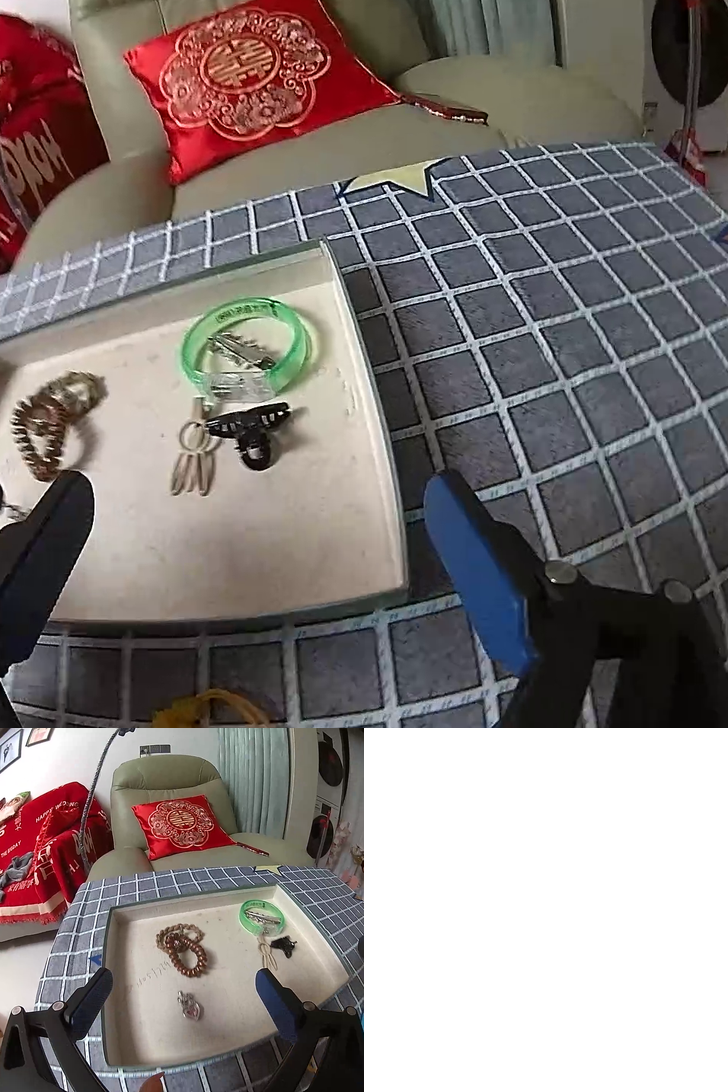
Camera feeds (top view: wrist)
[request] If I'm looking through this camera, how far away is the tablecloth seen at (613, 365) (centimeters)? Leave out the unit.
[reply] 23.7
[request] I'm wondering how far the spot at pixel (282, 622) is from the tablecloth seen at (613, 365). [centimeters] Leave out the unit.
[reply] 20.9
[request] How far into the scene is the spot at pixel (613, 441), counting from the camera (centimeters)? Leave out the unit.
[reply] 21.0
[request] Does the spot at pixel (412, 45) fall at a range of less than 200cm from the camera?
[reply] yes
[request] Check if the spot at pixel (438, 363) is closer to camera than the spot at pixel (282, 622).
[reply] no
[request] When you look at this picture and think about how far things are from the camera, which would you say is nearer, the spot at pixel (539, 530) or the spot at pixel (422, 298)?
[reply] spot at pixel (539, 530)
